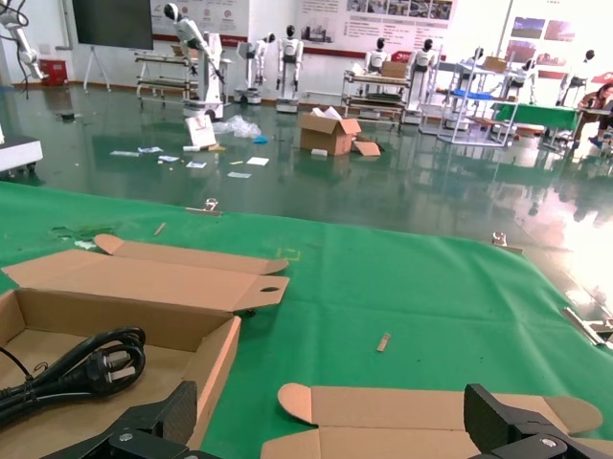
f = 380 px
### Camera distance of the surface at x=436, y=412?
Approximately 35.7cm.

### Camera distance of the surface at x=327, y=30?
Approximately 550.4cm.

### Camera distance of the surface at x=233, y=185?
Approximately 312.7cm.

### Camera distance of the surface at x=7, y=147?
Approximately 247.0cm.

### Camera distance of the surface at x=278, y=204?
Approximately 288.1cm.

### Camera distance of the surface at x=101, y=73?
Approximately 578.8cm.

